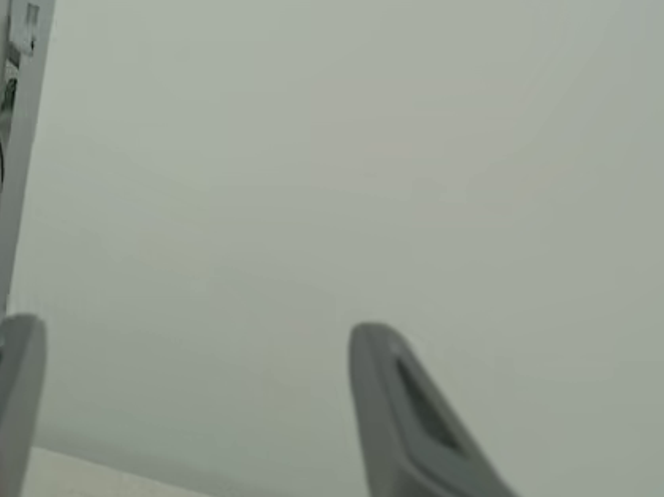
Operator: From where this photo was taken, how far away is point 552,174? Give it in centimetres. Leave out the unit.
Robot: 56.2
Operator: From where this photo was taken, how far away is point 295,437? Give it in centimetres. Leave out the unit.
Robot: 65.7
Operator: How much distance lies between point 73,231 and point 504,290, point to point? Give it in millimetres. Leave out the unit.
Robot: 326
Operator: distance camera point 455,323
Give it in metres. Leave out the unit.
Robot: 0.611
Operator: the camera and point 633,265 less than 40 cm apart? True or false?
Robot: False
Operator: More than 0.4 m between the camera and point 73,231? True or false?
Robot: True
